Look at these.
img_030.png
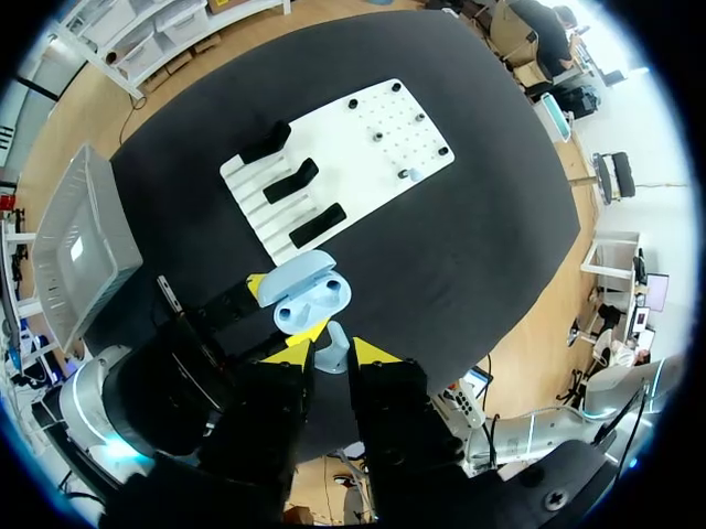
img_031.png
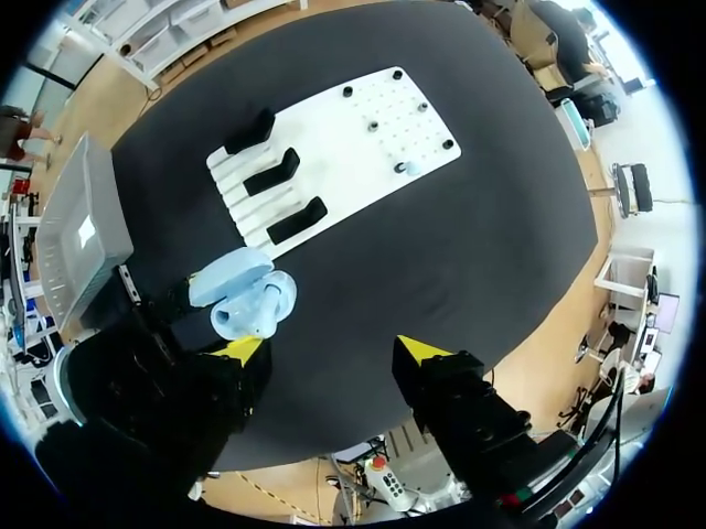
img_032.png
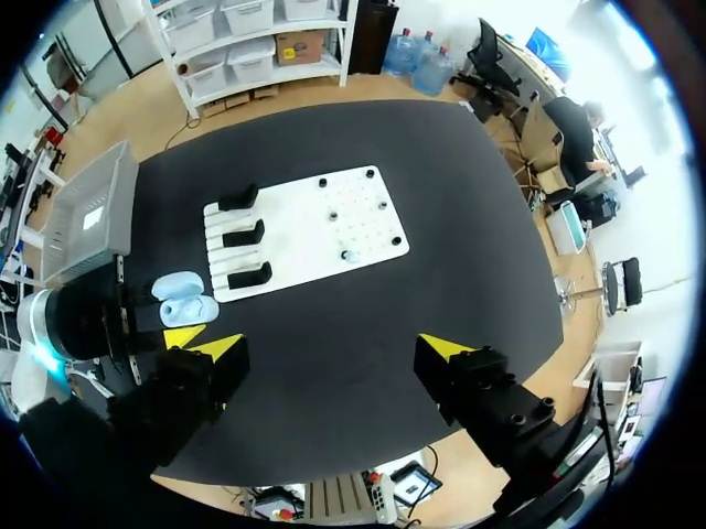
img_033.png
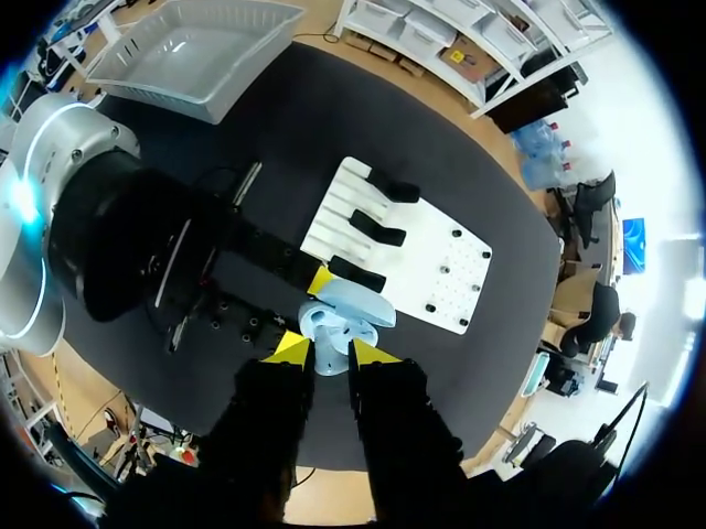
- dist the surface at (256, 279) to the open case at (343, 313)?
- About 173 millimeters
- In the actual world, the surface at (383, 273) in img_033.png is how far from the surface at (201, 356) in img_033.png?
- About 269 millimeters
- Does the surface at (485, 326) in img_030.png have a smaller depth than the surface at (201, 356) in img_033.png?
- No
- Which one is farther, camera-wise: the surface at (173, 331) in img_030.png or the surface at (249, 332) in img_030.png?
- The surface at (249, 332) in img_030.png
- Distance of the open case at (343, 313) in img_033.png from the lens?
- About 130 millimeters
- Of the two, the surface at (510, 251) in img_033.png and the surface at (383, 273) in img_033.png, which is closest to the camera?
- The surface at (383, 273) in img_033.png
